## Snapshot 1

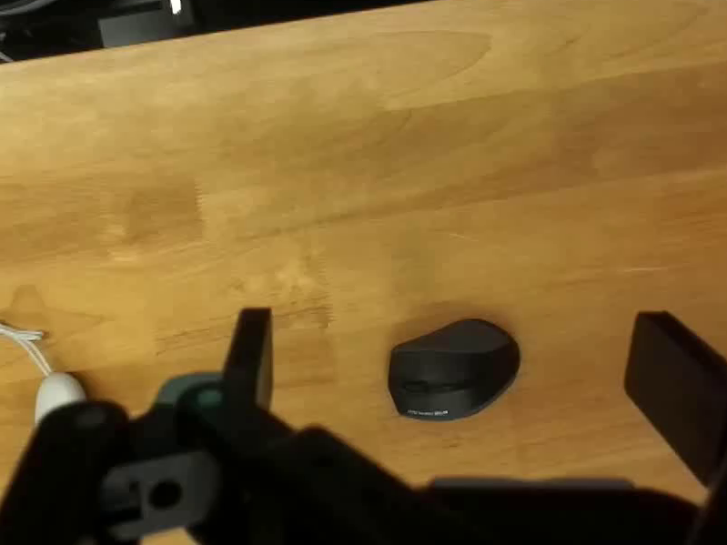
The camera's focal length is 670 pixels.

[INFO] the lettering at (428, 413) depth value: 505 millimeters
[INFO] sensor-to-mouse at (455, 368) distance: 496 millimeters
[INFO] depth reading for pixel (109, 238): 482 millimeters
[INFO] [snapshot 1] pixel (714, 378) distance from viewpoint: 132 millimeters
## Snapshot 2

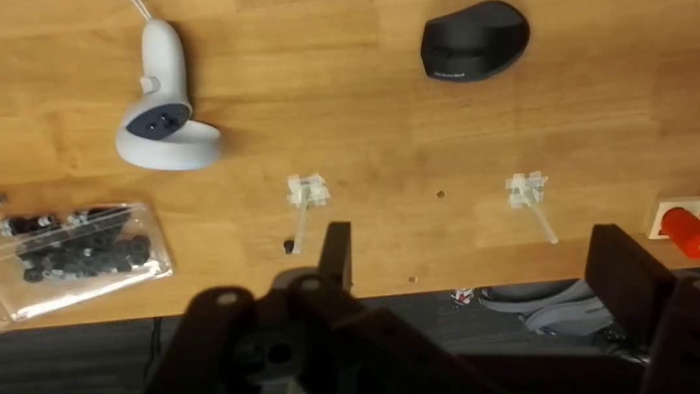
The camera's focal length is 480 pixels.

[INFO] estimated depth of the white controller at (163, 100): 464 millimeters
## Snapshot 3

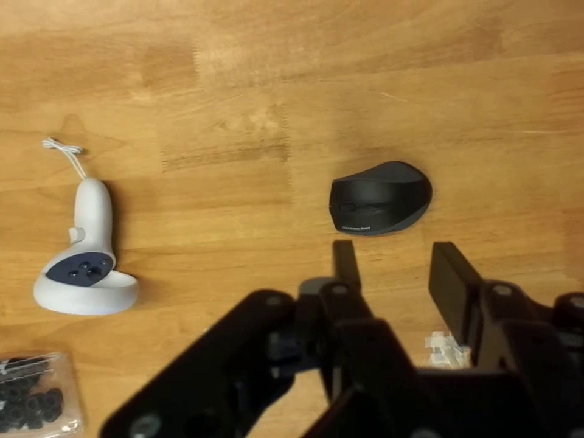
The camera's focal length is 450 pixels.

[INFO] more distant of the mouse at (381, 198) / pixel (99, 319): pixel (99, 319)
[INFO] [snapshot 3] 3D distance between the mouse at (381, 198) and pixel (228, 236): 169 millimeters
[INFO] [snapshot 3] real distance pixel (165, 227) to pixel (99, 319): 139 millimeters
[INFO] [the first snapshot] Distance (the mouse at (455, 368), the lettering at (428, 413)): 41 millimeters
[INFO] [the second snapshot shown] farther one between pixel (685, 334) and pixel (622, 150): pixel (622, 150)
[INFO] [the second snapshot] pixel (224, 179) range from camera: 555 millimeters
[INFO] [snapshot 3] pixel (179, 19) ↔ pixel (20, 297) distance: 358 millimeters
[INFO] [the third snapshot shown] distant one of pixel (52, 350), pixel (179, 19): pixel (52, 350)
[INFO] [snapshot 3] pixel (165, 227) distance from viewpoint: 489 millimeters
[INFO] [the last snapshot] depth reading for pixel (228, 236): 485 millimeters
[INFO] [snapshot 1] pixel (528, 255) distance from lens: 525 millimeters
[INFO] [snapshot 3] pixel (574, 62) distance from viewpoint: 425 millimeters
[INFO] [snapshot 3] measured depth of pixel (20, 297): 523 millimeters
